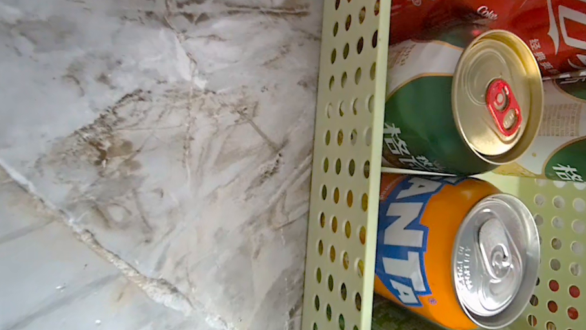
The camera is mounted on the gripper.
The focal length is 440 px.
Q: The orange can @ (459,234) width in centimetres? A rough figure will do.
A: 7 centimetres
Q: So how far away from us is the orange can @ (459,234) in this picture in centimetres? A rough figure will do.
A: 18 centimetres
